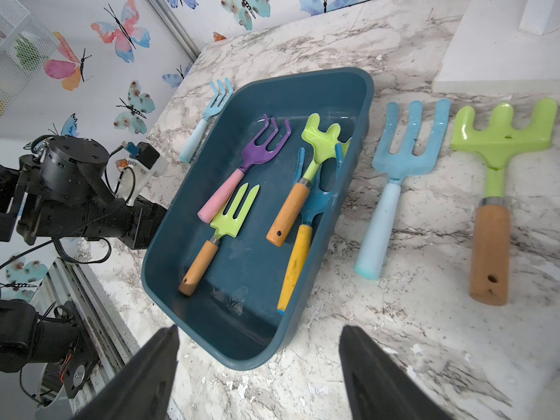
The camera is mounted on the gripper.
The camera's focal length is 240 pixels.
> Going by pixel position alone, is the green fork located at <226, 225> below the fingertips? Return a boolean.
false
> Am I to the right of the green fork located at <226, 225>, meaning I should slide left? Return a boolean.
true
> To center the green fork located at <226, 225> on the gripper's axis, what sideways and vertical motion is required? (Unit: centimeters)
left 4.3; down 9.7
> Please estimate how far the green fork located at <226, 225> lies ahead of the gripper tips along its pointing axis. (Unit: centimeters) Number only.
25.4
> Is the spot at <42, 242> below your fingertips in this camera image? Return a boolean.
false
